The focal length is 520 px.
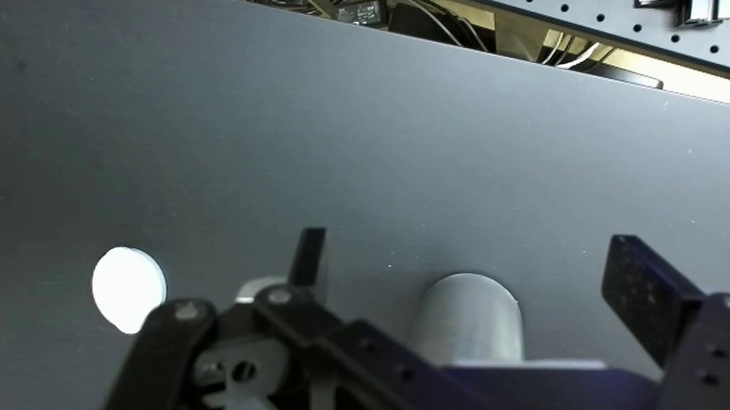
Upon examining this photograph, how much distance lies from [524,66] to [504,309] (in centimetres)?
21.1

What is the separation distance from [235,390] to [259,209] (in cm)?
43.1

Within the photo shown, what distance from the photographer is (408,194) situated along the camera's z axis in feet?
1.622

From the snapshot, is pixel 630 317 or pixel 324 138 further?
pixel 324 138

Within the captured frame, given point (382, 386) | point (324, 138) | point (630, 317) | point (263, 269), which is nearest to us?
point (382, 386)

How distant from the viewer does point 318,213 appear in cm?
52.1

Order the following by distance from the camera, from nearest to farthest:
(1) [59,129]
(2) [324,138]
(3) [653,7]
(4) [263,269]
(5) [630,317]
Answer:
(5) [630,317]
(3) [653,7]
(2) [324,138]
(4) [263,269]
(1) [59,129]

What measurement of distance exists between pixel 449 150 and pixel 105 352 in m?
0.460

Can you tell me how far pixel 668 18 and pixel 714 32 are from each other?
0.036 metres

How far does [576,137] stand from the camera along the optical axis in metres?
0.450

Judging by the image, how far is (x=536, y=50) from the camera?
49.0 centimetres

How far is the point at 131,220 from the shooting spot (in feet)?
1.907

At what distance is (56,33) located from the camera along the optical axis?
1.899 ft

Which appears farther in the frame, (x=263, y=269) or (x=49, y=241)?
(x=49, y=241)

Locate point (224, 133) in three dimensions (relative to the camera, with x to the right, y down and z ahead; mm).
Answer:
(-145, -75, 538)

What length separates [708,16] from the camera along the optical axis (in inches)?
15.80

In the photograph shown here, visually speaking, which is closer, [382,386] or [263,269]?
[382,386]

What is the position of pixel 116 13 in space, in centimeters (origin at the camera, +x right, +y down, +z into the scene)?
(-26.6, -20.7, 55.6)

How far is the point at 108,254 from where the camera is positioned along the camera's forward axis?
57.8cm

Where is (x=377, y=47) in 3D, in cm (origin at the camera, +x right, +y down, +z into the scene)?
(1.2, -14.9, 48.5)

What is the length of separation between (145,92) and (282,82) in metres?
0.160

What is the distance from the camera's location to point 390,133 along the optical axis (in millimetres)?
492

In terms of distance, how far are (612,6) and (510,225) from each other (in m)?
0.204
